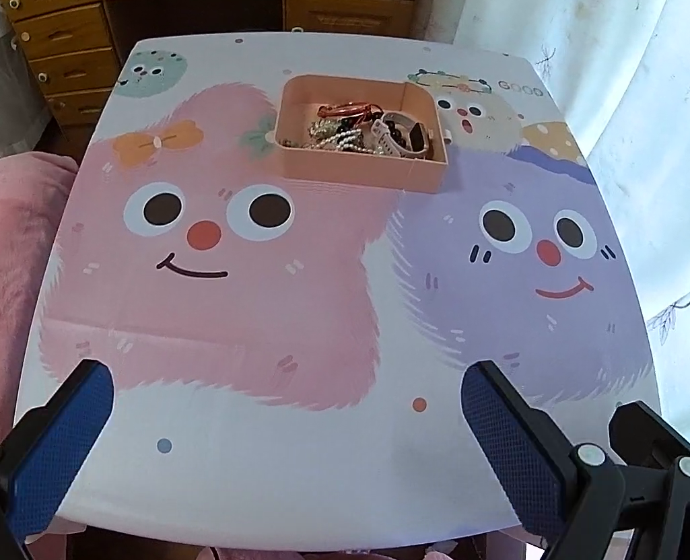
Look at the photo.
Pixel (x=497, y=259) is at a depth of 41 cm.
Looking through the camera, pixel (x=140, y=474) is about 28 cm away.
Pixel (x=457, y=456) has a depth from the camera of 32 cm.
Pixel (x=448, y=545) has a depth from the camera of 83 cm.
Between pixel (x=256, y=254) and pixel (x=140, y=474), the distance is 23 cm.
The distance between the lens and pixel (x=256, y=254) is 38 cm.
